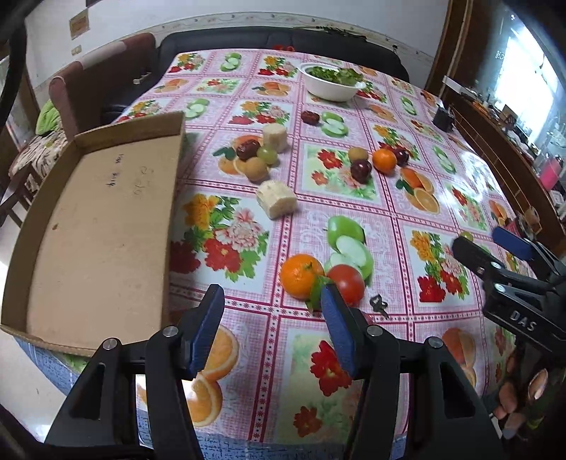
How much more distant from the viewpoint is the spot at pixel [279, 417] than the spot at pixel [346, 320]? 2.4 centimeters
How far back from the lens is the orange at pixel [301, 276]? 15.1 centimeters
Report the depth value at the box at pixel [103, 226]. 17.7 centimeters
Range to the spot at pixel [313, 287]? 14.8 centimeters
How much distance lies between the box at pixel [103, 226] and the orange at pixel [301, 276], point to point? 20.1 centimeters
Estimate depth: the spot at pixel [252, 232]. 20.1 centimeters
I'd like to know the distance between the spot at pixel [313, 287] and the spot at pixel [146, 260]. 14.0 centimeters
